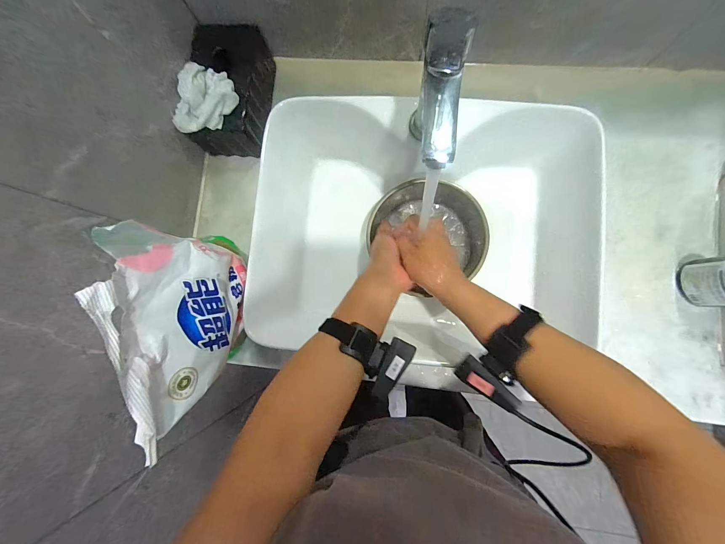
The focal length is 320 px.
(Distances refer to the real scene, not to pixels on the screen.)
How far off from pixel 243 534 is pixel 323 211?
1.496ft

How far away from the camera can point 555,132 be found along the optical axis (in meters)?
0.470

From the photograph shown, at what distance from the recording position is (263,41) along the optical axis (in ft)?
1.893

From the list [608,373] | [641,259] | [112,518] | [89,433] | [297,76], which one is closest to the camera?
[608,373]

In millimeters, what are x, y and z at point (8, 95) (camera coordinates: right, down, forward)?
(-343, -171, 308)

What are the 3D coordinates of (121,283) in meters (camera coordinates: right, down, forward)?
(-0.235, 0.011, 0.310)

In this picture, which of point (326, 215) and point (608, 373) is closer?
point (608, 373)

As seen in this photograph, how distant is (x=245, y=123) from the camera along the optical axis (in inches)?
21.36

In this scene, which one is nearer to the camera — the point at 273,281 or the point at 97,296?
the point at 97,296

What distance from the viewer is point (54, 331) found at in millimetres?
372

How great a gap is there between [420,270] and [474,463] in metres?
0.211

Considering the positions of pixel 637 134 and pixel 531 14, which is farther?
pixel 637 134

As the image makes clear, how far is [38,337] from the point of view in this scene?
1.171ft

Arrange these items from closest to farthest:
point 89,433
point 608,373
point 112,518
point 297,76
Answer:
1. point 608,373
2. point 89,433
3. point 112,518
4. point 297,76

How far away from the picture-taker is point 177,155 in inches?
21.59

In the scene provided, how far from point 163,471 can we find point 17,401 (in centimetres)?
32.2

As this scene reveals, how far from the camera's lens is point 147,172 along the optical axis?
485 millimetres

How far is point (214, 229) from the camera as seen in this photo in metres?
0.607

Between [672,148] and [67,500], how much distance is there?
3.518 ft

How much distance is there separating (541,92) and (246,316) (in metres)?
0.652

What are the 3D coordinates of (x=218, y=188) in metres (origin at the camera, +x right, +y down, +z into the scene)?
(-0.281, -0.162, 0.622)

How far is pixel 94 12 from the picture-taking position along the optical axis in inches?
15.01

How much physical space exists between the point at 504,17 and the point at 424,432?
2.045 ft
